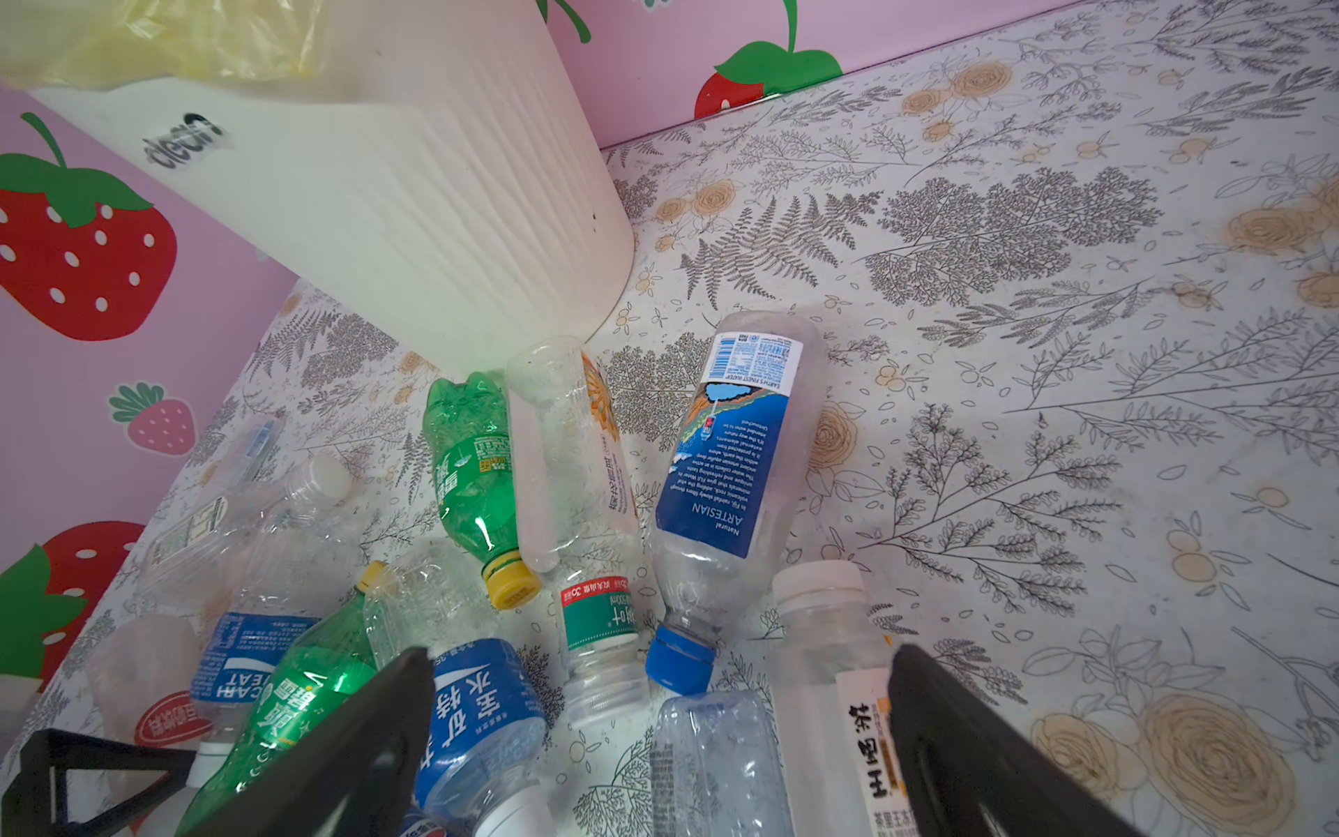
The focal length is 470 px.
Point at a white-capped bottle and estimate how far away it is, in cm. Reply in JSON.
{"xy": [579, 530], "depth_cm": 24.4}
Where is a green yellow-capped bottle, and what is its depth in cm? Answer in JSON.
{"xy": [467, 408], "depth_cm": 32.6}
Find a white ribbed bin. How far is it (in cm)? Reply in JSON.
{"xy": [425, 190], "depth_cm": 25.6}
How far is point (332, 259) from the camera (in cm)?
27.4
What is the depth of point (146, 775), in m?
0.290
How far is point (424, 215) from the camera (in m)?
0.265
